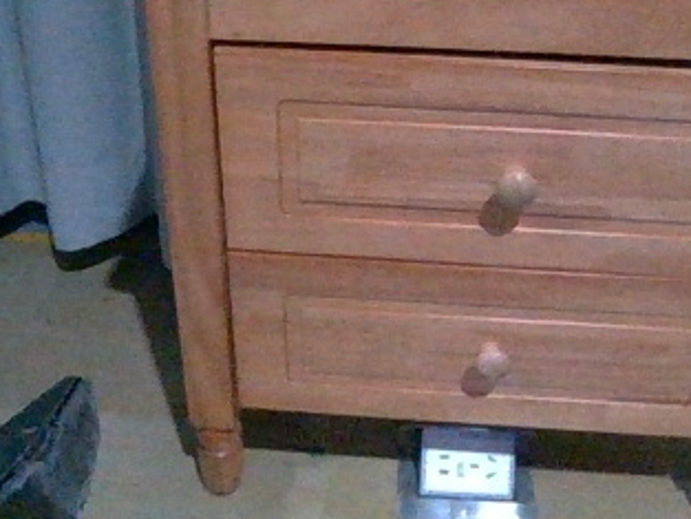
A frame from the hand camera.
In the actual world, point (376, 261) is how far from point (678, 257)? Round it.
19 centimetres
Camera-to-point (376, 261) range? Round it.
57 centimetres
Checking: how far is point (45, 40) from my camera right now? Round it.
81 centimetres
what depth is point (305, 224) at
Round it.
55 centimetres
Tell me the distance between the camera and point (266, 73). Round it.
49 centimetres
Point (455, 478) or point (678, 257), farther from camera?
Point (455, 478)
For this image, determine the depth of point (539, 193). Round it.
52 centimetres
What is the true 3D distance from point (539, 193) to point (266, 73)? Round it.
18 centimetres
